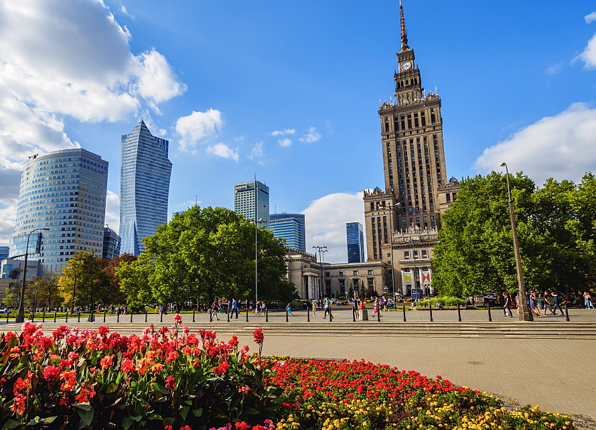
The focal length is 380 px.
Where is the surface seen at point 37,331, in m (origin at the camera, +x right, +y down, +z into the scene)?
(-4.73, 2.12, 6.76)

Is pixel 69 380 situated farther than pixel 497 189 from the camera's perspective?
No

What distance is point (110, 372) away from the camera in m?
5.74

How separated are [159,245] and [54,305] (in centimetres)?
3437

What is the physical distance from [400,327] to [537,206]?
79.3 ft

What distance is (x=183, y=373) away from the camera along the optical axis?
6188 mm

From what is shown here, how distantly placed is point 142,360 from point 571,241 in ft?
137

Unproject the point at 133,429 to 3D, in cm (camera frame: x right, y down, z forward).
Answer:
(-239, 312, 550)

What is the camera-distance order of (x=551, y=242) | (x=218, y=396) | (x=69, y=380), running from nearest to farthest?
1. (x=69, y=380)
2. (x=218, y=396)
3. (x=551, y=242)

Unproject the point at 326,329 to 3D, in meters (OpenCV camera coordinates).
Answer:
(1.85, 7.56, 25.42)

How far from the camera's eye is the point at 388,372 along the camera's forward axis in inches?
448

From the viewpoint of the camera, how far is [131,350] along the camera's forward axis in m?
6.80

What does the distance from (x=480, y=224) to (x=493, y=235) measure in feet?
12.3

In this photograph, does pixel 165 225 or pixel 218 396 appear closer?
pixel 218 396

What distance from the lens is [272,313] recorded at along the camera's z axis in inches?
1612

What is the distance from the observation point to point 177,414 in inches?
240

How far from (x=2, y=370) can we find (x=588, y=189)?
144 ft

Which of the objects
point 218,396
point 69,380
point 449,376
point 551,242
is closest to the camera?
point 69,380

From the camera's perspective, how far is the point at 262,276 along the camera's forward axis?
48.1 m

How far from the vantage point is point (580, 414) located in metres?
8.03

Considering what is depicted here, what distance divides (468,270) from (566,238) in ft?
32.1

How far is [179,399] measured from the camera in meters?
6.11

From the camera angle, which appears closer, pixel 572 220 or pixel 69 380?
pixel 69 380
